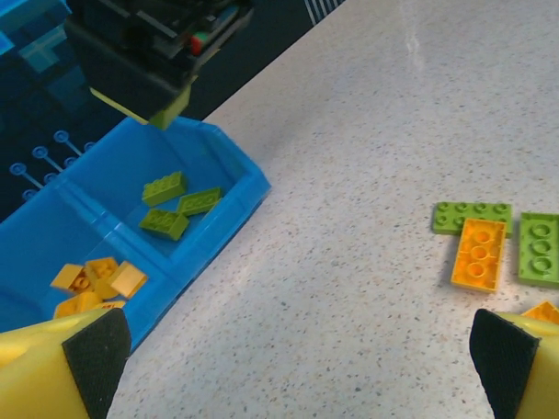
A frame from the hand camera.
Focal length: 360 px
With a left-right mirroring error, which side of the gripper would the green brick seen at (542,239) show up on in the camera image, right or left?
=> left
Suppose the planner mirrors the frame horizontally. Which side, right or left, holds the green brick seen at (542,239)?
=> left
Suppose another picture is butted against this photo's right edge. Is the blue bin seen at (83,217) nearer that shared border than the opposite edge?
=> no
